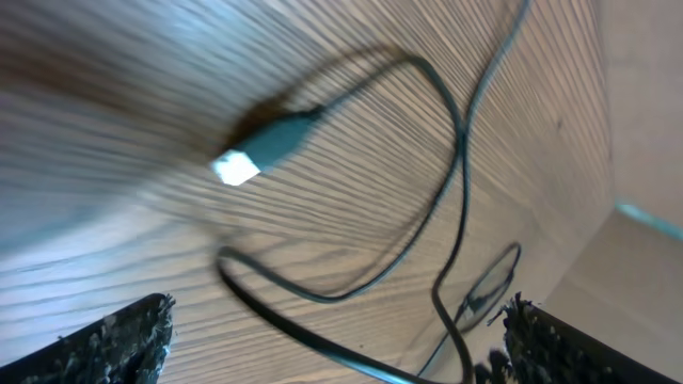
Operator: What depth would a depth sensor at the camera report for pixel (x=224, y=76)? A rough figure will do. Tell me briefly.
Robot: 0.13 m or so.
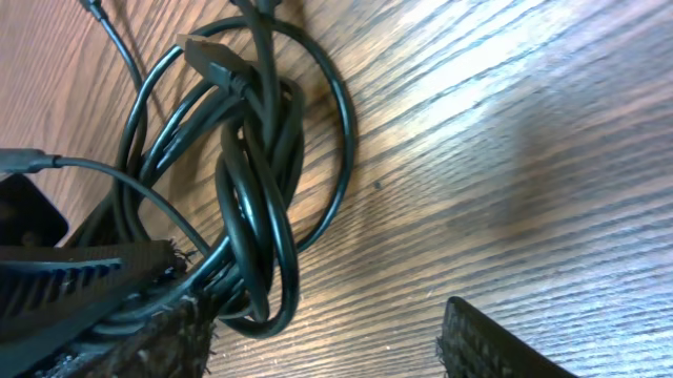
Operator: What depth would a depth sensor at the camera report for pixel (x=390, y=209)? A rough figure will do. Tell me briefly.
Robot: 0.13 m or so.
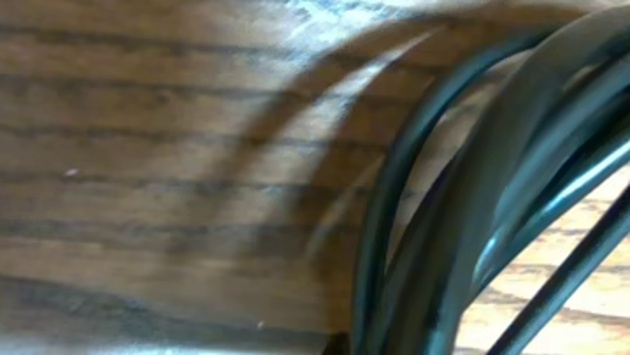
Operator: What depth would a depth sensor at the camera report for pixel (x=278, y=79)? A rough figure will do. Tell me briefly.
Robot: 0.08 m or so.
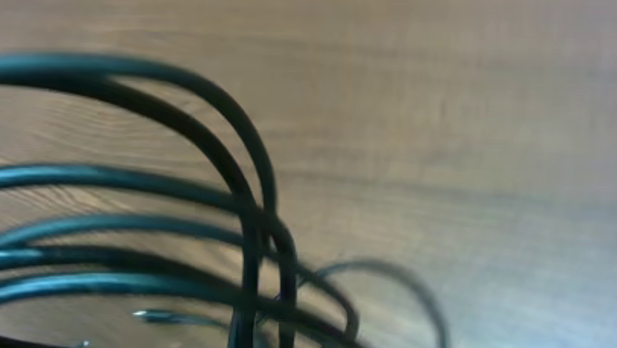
Operator: What depth would a depth sensor at the camera report for pixel (x=406, y=121)? A rough figure will do. Tell me briefly.
Robot: 0.39 m or so.
